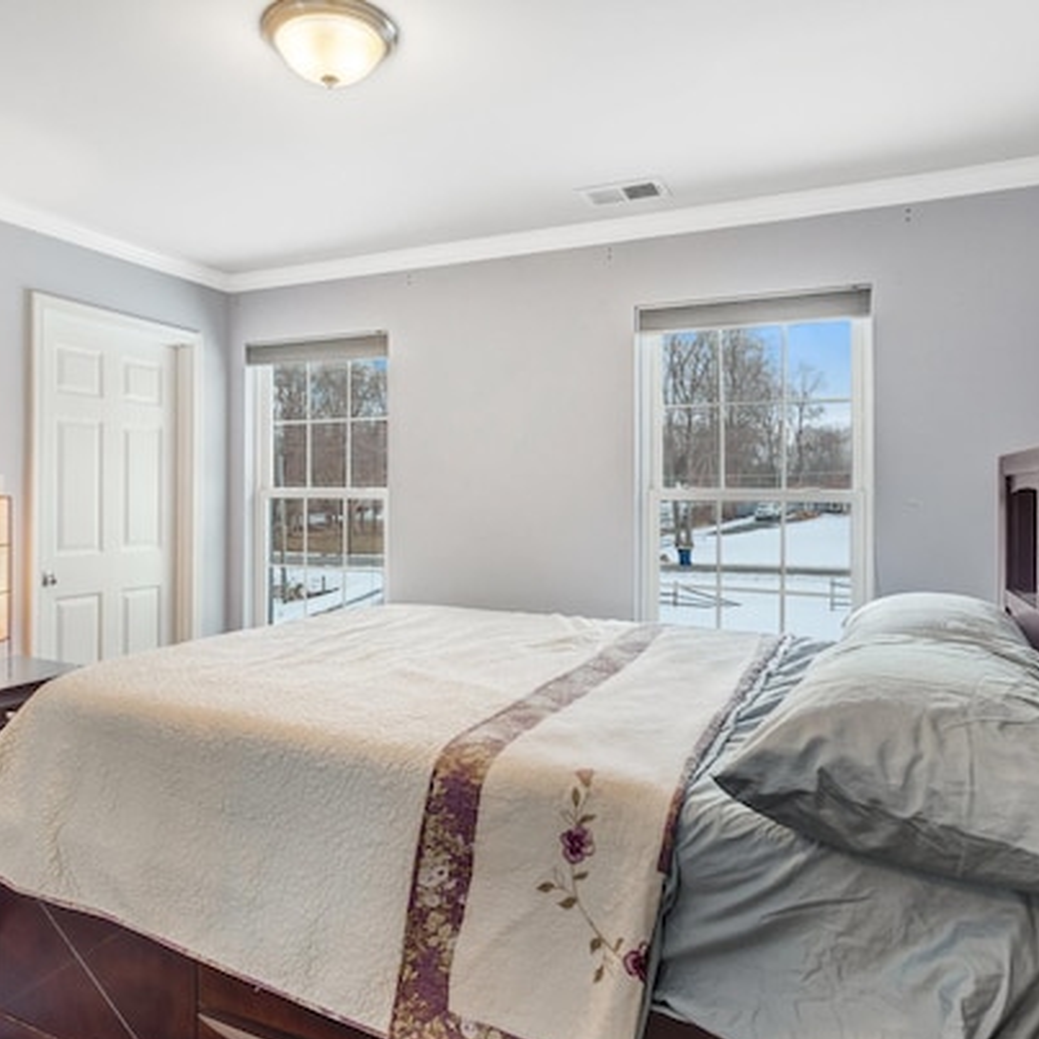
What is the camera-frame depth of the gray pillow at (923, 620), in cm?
175.4
